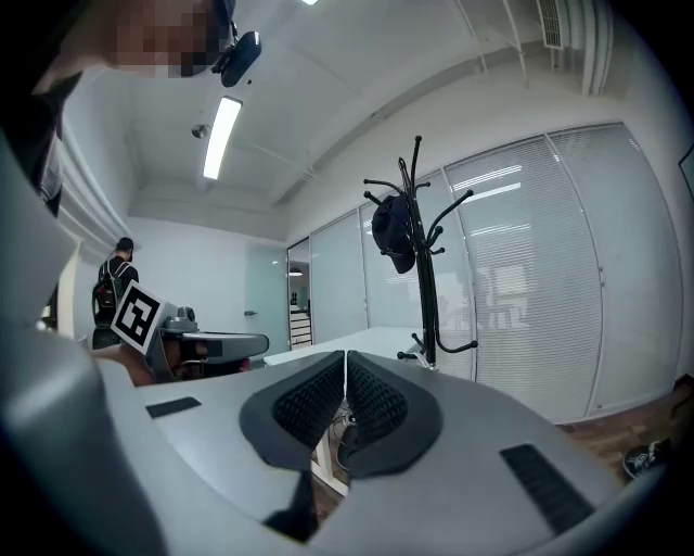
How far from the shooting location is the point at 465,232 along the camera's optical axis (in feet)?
3.676

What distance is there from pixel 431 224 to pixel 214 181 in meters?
3.285

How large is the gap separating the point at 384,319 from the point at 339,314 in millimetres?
612

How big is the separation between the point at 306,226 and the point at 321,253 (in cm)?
66.1

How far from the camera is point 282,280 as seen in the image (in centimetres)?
296.8

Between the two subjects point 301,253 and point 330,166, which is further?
point 301,253

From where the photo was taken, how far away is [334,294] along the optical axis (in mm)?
2066

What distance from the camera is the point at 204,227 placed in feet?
6.821

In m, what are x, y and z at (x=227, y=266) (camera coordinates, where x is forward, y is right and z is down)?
(2.313, -1.966, -0.125)

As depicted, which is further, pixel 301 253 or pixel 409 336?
pixel 301 253

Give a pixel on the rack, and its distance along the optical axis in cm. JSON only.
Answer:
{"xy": [425, 261], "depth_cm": 46.9}

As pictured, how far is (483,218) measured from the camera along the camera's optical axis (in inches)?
40.31

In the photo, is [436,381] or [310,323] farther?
[310,323]

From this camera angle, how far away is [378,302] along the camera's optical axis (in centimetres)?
162.2

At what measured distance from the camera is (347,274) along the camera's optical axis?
6.366ft

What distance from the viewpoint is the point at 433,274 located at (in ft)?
1.538

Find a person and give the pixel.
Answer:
(113, 282)

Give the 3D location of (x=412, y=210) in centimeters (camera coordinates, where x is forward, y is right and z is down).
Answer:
(49.3, 20.9, -20.9)

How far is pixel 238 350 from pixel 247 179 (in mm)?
3222
